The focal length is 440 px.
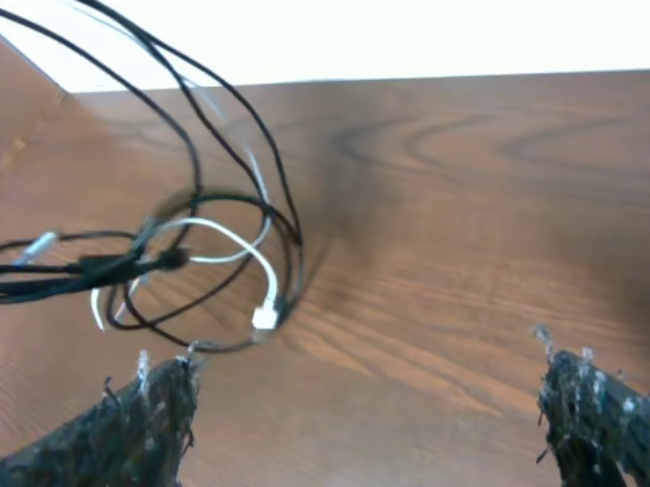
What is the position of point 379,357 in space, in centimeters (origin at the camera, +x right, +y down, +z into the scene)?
(4.7, 9.7, 37.1)

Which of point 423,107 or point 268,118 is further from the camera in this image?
point 268,118

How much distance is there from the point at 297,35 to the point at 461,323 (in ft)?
1.330

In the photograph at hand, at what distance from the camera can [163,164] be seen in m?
0.665

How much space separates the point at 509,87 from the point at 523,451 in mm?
358

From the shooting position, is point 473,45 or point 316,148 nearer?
point 473,45

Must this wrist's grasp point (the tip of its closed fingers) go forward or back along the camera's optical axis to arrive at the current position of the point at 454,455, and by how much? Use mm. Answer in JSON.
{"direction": "forward", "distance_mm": 216}

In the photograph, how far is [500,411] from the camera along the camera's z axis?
0.310 metres

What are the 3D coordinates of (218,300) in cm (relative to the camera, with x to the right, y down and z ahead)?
(-11.3, 6.2, 48.3)

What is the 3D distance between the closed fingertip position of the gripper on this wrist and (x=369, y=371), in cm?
28.7

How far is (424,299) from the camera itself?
380 millimetres

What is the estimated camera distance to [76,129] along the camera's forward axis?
2.789 ft

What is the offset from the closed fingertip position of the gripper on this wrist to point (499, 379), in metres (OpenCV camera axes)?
(0.124, 0.068, 0.227)

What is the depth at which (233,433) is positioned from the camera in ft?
1.303

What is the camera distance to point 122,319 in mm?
533

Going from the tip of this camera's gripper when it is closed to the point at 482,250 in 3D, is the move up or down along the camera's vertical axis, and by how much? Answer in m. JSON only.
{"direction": "up", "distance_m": 0.028}

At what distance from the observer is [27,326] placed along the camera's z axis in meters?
0.606

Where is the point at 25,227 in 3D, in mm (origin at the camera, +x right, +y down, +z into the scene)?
(-482, -25, 743)

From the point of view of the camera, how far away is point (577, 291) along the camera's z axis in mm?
327

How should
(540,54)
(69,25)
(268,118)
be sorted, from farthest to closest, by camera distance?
1. (69,25)
2. (268,118)
3. (540,54)

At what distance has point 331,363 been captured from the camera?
38.9 centimetres

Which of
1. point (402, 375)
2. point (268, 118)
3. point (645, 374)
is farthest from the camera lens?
point (268, 118)

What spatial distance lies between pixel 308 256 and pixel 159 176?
314 millimetres

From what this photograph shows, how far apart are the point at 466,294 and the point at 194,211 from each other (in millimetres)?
364

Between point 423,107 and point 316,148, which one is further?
point 316,148

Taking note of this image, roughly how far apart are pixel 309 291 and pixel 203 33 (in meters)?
0.409

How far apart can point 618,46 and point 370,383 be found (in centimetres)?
38.8
